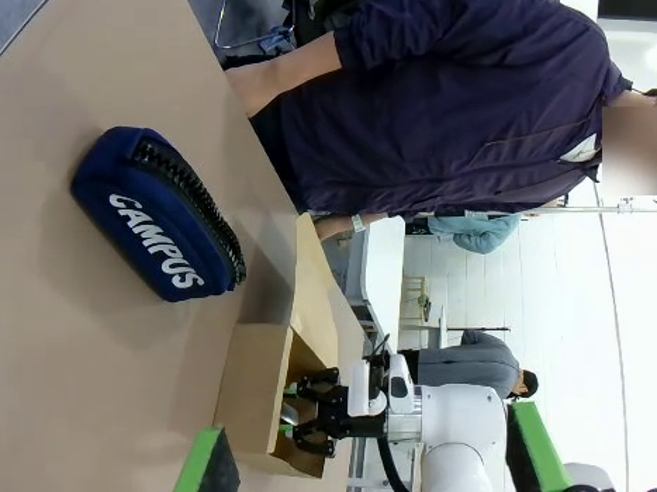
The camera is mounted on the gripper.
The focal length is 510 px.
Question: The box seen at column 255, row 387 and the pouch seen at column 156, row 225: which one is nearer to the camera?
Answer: pouch

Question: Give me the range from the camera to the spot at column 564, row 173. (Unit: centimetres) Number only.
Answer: 91.8

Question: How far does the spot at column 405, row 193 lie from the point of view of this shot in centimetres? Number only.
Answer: 96.7

